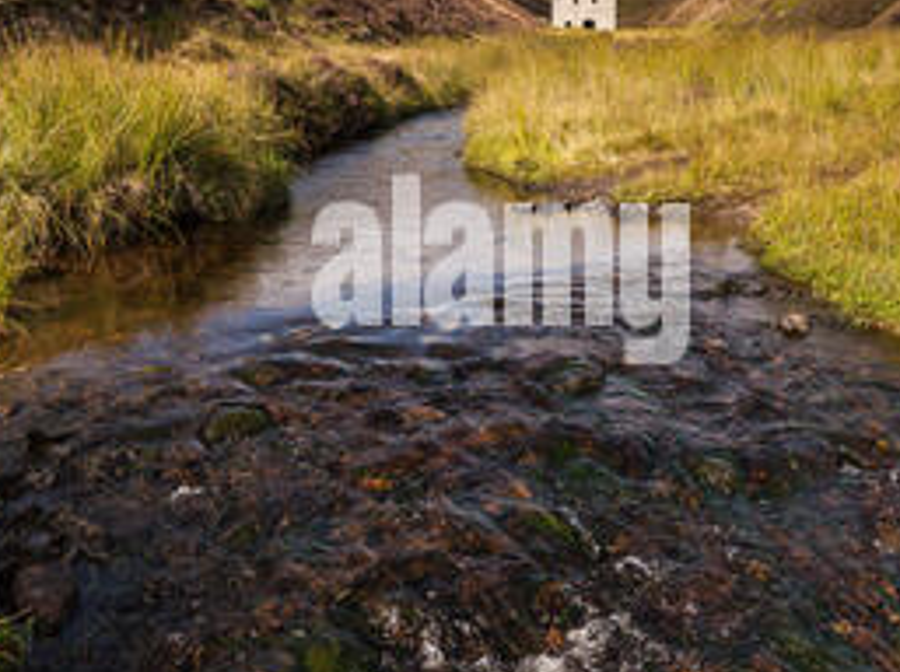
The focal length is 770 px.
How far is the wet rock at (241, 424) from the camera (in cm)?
393.0
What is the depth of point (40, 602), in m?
2.703
